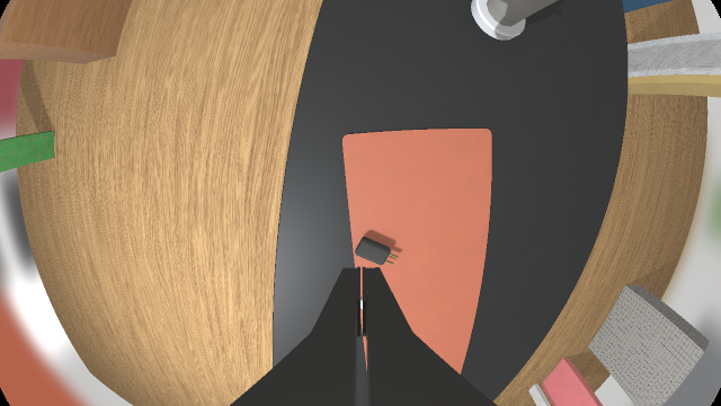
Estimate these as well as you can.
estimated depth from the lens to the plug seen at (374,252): 36.0 centimeters
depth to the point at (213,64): 89.4 centimeters
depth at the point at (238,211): 108.2 centimeters
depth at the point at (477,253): 38.3 centimeters
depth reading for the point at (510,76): 30.7 centimeters
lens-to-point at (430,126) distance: 33.2 centimeters
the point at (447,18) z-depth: 28.6 centimeters
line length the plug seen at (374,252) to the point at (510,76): 34.5 centimeters
